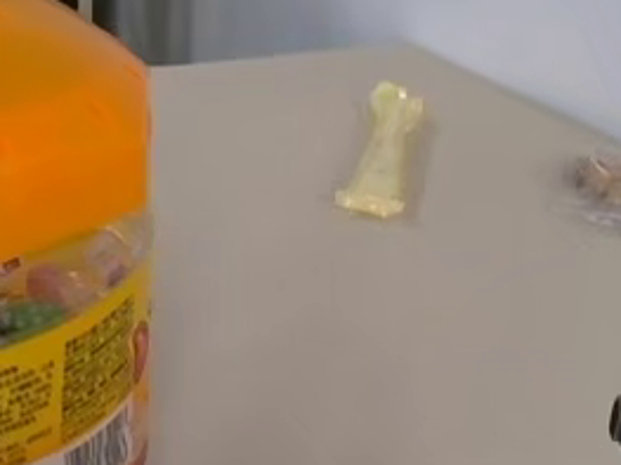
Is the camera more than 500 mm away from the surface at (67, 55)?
no
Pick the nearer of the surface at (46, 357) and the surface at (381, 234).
the surface at (46, 357)
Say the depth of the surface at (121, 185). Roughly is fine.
approximately 208 mm
